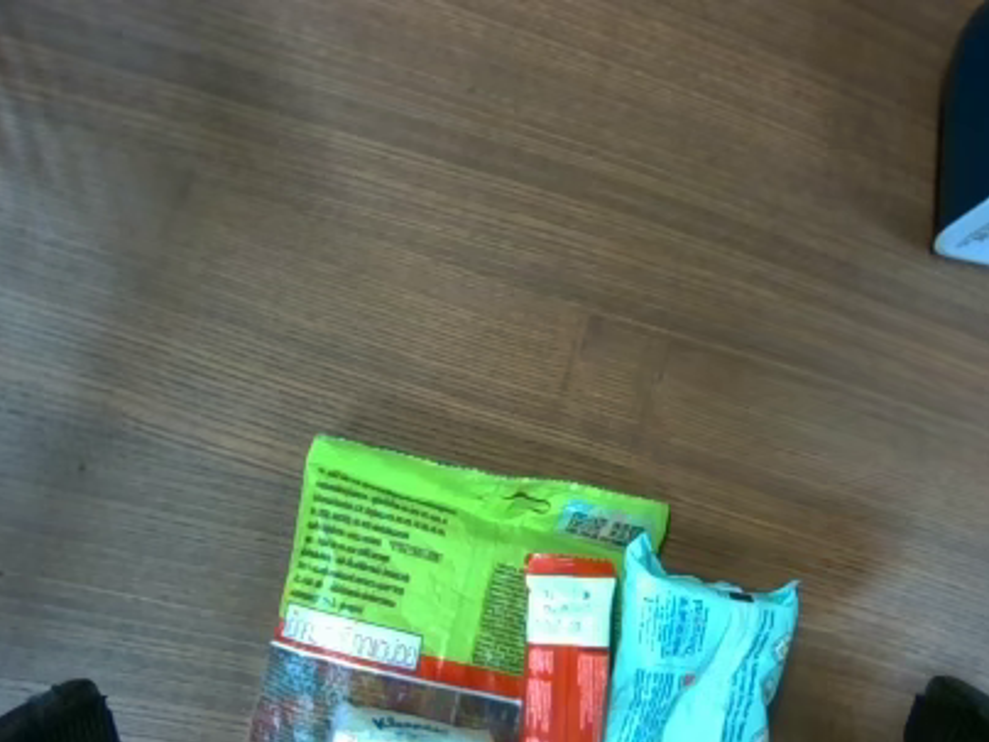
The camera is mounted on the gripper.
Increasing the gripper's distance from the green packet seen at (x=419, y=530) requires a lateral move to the right.
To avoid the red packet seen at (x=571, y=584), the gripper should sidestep left.
